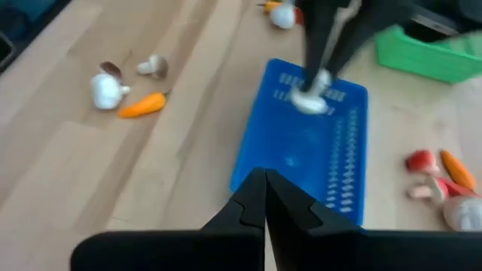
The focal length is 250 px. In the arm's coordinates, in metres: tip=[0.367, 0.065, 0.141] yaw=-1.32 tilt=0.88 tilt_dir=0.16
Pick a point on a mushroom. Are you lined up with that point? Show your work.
Mushroom: at (308, 101)
Going straight down, the gripper lands at: (237, 231)
Gap right in the picture: about 0.044 m
Gap up in the picture: about 0.080 m
Picture right, in the arm's axes = (cos(yaw), sin(yaw)) = (cos(-1.32), sin(-1.32)) = (0.248, -0.969)
Picture up, in the arm's axes = (-sin(yaw), cos(yaw)) = (0.969, 0.248)
Move = gap right * picture right + gap up * picture up = 0.044 * (0.248, -0.969) + 0.080 * (0.969, 0.248) = (0.088, -0.023) m
Goal = tip + move = (0.367, 0.065) + (0.088, -0.023) = (0.455, 0.042) m
Distance to move = sqrt(0.088^2 + (-0.023)^2) = 0.091 m
Lined up (within 0.02 m)? 0.091 >= 0.02, so no
